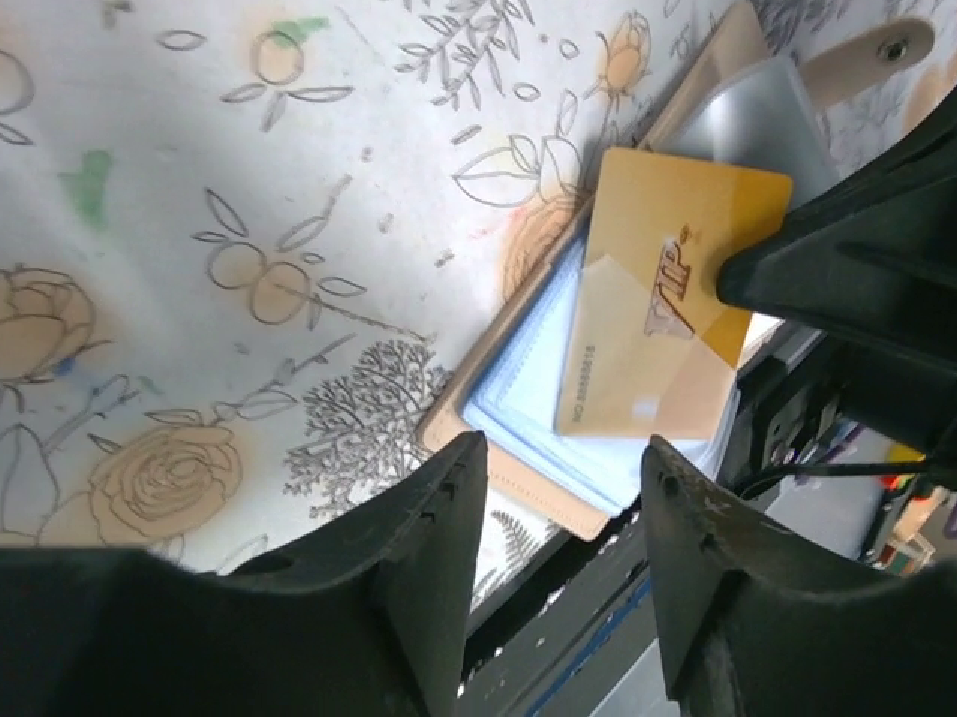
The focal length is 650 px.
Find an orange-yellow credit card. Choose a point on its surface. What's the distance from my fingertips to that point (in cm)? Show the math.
Where the fingertips would meet: at (559, 445), depth: about 14.9 cm
Orange-yellow credit card: at (683, 208), depth: about 17.4 cm
Forward = object depth - fingertip depth = 17.4 - 14.9 = 2.5 cm
Right of the fingertips: about 3.3 cm
Down from the fingertips: about -6.1 cm
Total distance = sqrt(forward^2 + right^2 + down^2) = sqrt(2.5^2 + 3.3^2 + (-6.1)^2) = 7.4 cm
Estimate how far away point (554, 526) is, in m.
0.237
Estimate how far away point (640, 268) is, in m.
0.179
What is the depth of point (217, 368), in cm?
12.2
